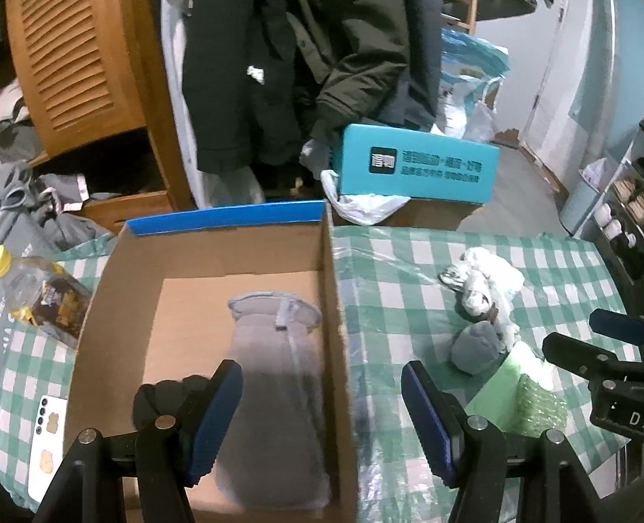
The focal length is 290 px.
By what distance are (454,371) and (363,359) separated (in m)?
0.113

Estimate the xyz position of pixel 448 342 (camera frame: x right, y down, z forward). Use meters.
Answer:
(0.153, 0.095, 0.314)

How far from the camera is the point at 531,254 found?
0.398 meters

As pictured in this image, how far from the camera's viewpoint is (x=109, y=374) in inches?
8.26

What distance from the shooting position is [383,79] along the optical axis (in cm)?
41.7

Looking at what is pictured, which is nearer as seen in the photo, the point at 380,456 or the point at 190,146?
the point at 380,456

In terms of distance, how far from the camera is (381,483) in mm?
204

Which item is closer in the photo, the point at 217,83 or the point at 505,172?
the point at 217,83

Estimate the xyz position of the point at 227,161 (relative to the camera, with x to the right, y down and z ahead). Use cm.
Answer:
(-18.1, -19.8, 51.8)

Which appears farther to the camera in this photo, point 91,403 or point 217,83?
point 217,83

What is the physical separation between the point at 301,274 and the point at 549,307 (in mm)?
394

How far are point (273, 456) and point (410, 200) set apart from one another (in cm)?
51.2

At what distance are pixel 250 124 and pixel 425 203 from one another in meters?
0.390

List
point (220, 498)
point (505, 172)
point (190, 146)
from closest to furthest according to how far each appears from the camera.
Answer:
1. point (220, 498)
2. point (190, 146)
3. point (505, 172)

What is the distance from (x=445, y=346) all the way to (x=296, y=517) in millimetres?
249

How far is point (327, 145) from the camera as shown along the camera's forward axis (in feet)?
1.639

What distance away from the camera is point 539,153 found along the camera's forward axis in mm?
1374

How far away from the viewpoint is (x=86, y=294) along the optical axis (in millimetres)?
269

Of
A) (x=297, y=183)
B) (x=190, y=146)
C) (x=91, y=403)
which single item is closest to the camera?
(x=91, y=403)

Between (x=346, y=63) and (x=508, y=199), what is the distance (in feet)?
3.554

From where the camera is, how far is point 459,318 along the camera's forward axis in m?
0.337

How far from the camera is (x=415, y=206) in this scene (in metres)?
0.579

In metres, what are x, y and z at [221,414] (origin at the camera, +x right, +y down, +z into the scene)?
(-0.034, 0.051, 0.083)
